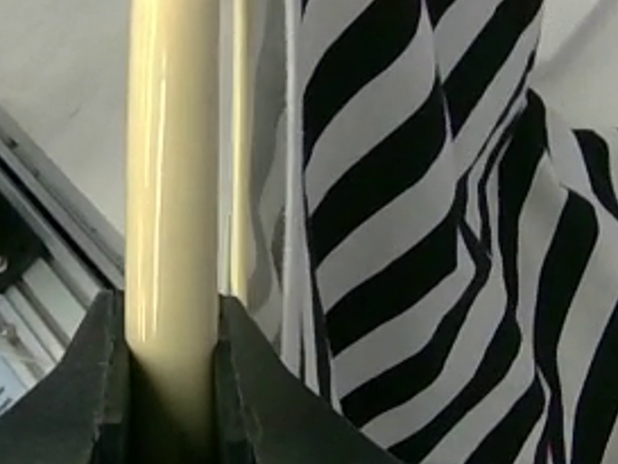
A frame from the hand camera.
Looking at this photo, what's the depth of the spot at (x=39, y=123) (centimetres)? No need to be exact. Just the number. 72
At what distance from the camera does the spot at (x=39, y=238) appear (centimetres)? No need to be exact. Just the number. 68
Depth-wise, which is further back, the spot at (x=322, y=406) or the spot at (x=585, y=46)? spot at (x=585, y=46)
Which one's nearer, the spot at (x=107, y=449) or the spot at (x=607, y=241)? spot at (x=107, y=449)
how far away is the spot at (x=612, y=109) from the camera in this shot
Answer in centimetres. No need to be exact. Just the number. 59
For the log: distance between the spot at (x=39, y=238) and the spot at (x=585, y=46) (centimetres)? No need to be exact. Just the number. 42
